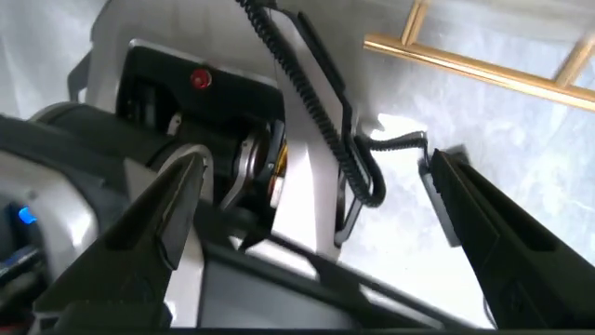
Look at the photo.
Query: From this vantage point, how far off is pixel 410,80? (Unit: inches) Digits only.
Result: 22.8
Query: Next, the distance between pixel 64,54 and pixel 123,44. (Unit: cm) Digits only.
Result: 41.7
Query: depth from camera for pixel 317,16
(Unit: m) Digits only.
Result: 0.573
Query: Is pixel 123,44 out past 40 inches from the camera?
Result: nope
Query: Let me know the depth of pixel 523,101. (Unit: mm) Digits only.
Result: 537
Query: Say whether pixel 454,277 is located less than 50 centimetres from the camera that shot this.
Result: nope
